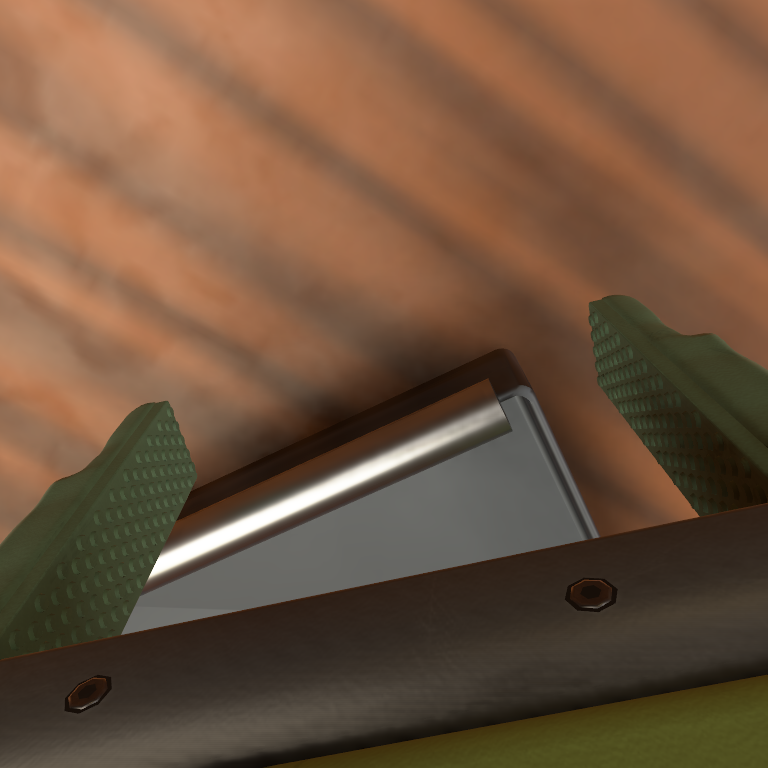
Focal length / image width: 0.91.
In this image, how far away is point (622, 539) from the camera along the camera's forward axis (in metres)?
0.072

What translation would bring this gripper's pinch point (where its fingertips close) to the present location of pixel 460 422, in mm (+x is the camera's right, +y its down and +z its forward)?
(21, 8, 2)

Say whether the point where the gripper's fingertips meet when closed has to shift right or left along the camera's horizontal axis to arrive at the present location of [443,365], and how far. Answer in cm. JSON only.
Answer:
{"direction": "right", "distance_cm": 2.0}

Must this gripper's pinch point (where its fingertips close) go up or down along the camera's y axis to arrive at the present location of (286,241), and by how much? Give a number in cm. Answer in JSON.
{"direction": "up", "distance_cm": 4.6}

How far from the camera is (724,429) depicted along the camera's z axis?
10.8 centimetres

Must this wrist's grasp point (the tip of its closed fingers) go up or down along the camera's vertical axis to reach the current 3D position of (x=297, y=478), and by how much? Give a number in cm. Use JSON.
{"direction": "down", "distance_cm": 2.4}

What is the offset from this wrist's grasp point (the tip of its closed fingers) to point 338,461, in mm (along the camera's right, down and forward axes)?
(-12, 19, 9)

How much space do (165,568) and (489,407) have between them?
4.09 inches

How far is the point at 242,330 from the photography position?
0.228 metres

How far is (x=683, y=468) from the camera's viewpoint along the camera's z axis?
130mm

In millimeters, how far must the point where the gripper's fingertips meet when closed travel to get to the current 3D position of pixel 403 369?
49

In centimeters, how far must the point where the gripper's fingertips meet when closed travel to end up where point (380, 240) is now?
5.7

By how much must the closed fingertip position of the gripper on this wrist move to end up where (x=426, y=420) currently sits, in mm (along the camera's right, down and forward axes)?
(12, 8, 5)

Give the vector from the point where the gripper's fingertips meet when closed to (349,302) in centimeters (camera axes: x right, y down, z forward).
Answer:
(-1.1, -2.8, 3.9)

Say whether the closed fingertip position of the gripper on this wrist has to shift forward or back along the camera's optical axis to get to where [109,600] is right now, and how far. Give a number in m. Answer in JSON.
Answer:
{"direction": "back", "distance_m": 0.052}

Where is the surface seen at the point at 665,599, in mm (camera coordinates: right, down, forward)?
(25, 19, 63)

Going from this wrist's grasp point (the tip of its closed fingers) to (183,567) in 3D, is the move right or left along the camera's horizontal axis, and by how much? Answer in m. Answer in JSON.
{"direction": "left", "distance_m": 0.058}

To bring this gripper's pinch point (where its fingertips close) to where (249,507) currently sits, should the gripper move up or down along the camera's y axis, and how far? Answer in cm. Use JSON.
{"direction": "down", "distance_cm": 3.3}
